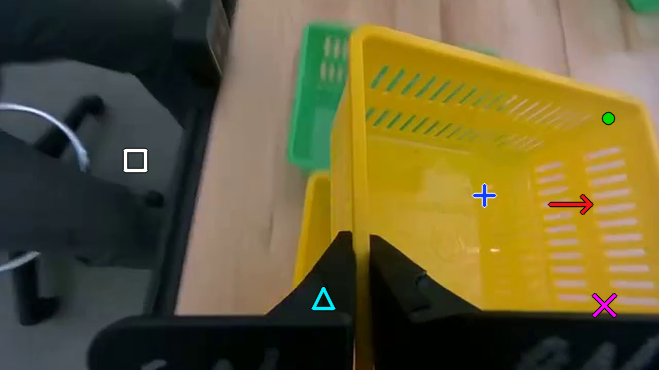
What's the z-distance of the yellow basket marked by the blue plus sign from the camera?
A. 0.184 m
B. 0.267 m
A
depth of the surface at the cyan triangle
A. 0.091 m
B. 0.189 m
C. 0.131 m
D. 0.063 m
D
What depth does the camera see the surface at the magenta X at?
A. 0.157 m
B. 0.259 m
A
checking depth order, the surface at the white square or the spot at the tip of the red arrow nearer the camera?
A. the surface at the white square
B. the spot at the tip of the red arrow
B
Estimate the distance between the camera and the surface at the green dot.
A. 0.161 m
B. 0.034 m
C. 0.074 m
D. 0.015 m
A
